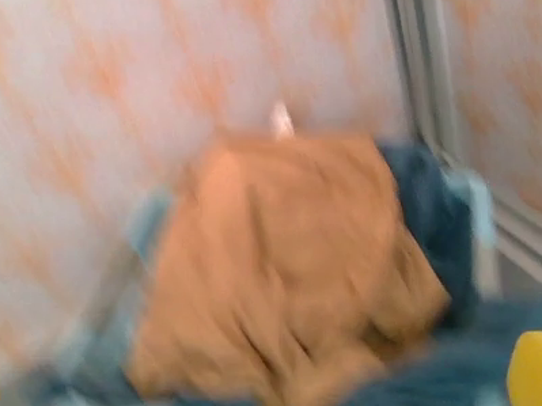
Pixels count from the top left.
the point at (8,323) depth from viewpoint:
503 millimeters
distance the point at (118,389) to the point at (254,211):
155 millimeters
the point at (118,389) range from camera:
373 millimeters
camera distance difference the point at (80,238) vs the point at (375,279):
130 millimeters
the point at (79,196) distance from lens:
466 millimeters
the point at (254,211) observed depth:
381 millimeters
camera depth of the point at (438,403):
285 millimeters
